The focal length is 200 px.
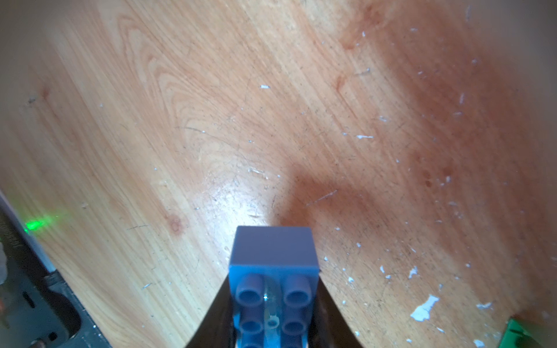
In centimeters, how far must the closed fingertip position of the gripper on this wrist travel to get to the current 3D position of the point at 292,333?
2.3

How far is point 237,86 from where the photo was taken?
12.1 centimetres

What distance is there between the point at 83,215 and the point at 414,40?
0.25m

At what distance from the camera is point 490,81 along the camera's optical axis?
0.10 metres

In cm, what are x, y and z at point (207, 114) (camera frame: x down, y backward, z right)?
(-3.4, -12.7, -4.3)

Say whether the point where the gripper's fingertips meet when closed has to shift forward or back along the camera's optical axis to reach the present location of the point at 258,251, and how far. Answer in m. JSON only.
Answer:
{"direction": "back", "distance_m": 0.021}

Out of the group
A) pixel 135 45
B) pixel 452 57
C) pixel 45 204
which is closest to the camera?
pixel 452 57

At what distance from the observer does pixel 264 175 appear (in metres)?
0.13

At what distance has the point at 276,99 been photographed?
0.390 ft

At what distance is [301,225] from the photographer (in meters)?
0.13

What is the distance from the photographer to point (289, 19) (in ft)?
0.37

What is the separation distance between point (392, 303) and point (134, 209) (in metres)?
0.19

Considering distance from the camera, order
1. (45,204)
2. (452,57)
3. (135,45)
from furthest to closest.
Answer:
(45,204) → (135,45) → (452,57)

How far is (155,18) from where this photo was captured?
12.4 centimetres

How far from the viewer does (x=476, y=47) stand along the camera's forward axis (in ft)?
0.33

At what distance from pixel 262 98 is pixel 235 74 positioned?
2.1 cm

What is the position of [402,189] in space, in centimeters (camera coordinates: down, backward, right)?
(1.0, -11.5, 7.6)

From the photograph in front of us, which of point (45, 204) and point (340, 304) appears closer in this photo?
point (340, 304)

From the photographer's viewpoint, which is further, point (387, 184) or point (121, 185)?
point (121, 185)

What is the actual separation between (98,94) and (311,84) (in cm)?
14.7

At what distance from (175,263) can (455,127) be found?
19.6cm

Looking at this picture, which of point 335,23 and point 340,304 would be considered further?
point 340,304

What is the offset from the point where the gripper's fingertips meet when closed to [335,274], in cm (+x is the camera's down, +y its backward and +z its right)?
(1.2, -3.2, 4.0)

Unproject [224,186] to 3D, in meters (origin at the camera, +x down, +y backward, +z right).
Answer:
(0.010, -0.131, -0.032)

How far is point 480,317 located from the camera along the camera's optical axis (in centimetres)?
11.8

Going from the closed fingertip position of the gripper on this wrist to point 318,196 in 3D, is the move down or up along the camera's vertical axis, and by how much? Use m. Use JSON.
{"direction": "up", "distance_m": 0.036}

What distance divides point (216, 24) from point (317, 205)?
0.12 metres
